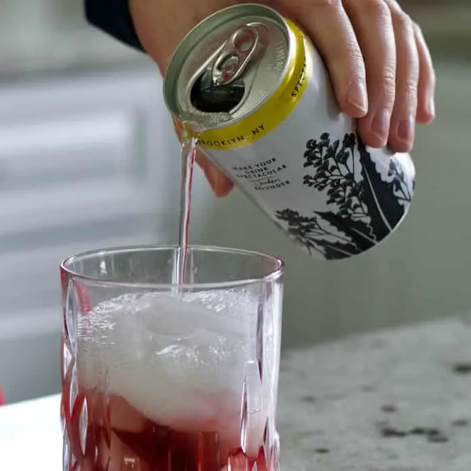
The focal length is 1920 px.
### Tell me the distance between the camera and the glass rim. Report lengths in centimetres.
around 66.7 centimetres

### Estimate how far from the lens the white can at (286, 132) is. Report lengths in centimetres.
around 70.6 centimetres

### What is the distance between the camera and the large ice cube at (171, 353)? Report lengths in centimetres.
around 66.9 centimetres

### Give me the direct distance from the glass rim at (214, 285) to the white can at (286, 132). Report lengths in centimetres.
around 7.6 centimetres

